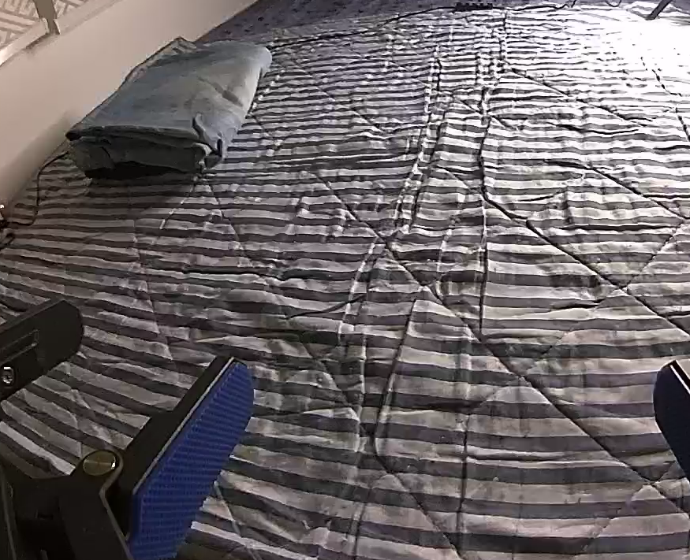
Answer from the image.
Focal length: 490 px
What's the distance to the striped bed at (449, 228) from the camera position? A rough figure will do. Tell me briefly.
The camera sees the striped bed at (449, 228) at a depth of 41 cm.
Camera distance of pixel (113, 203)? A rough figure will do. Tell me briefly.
Looking through the camera, pixel (113, 203) is about 59 cm away.
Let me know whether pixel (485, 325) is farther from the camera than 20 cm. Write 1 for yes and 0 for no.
1
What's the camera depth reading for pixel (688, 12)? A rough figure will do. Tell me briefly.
The distance between the lens and pixel (688, 12) is 64 cm.
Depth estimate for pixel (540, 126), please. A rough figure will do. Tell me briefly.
Along the camera's viewing axis, pixel (540, 126) is 48 cm out.
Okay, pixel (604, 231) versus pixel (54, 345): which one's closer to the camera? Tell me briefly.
Pixel (604, 231) and pixel (54, 345) differ in depth, and the closer of them is pixel (54, 345).
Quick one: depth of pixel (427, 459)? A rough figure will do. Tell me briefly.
The range from the camera to pixel (427, 459) is 28 cm.
